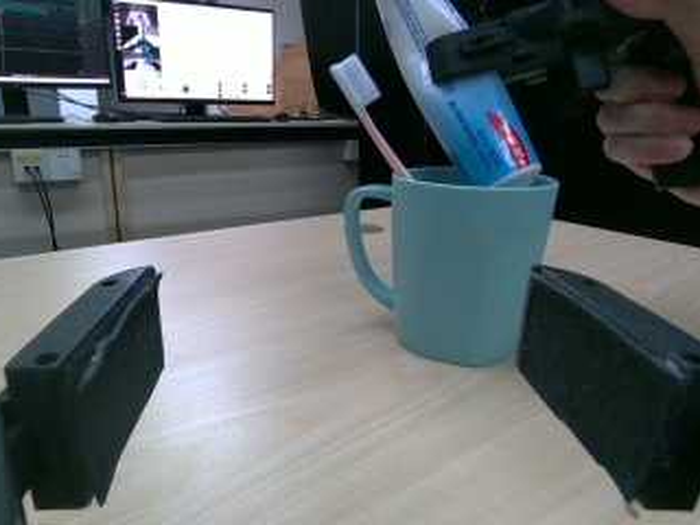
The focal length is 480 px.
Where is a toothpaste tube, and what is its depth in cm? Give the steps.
Pixel: (464, 103)
Edge pixels: (421, 108), (493, 72)
Span in pixels = sqrt((493 - 421)^2 + (108 - 72)^2) = 80 px
Physical span ≈ 4.1 cm
Depth = focal length * physical span / span in pixels = 480 * 4.1 / 80 = 24.6 cm
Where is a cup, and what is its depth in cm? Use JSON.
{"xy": [471, 230], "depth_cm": 23.4}
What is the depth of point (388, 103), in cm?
150.2
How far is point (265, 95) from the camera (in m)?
1.85
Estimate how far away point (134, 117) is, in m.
1.32
